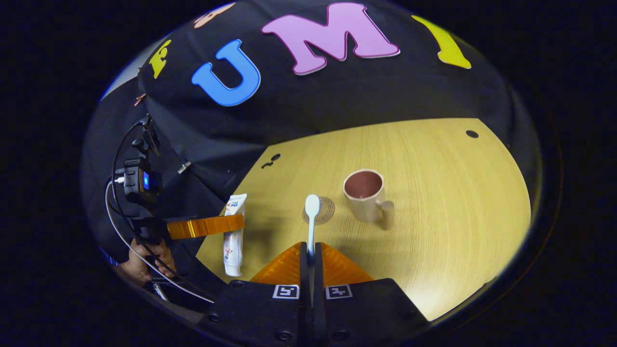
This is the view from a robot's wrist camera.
From the camera, how far is the point at column 345, row 148? In m, please. A rough figure will do. Digits only. -> 0.55
Which is nearer to us in this shot, the desktop at column 434, row 202 or the point at column 229, row 112? -> desktop at column 434, row 202
Is the point at column 225, row 141 located more distant from the camera compared to the point at column 295, row 233? Answer yes or no. -> Yes.
How far apart are the desktop at column 434, row 202 and the point at column 225, row 141 in real space, point to point? In m, please. A rough figure will do. Digits only. -> 0.98
